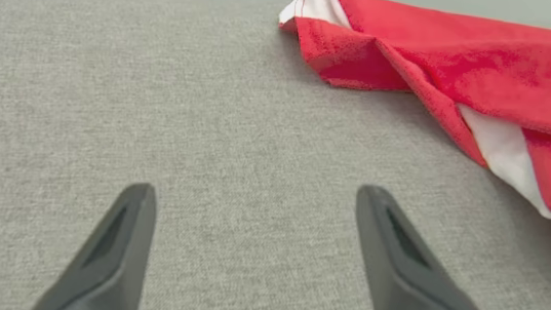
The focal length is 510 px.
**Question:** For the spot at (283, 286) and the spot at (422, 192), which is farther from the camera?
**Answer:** the spot at (422, 192)

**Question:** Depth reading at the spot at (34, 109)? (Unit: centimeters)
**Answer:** about 22.0 cm

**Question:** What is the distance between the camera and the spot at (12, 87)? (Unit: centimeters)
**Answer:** about 22.9 cm

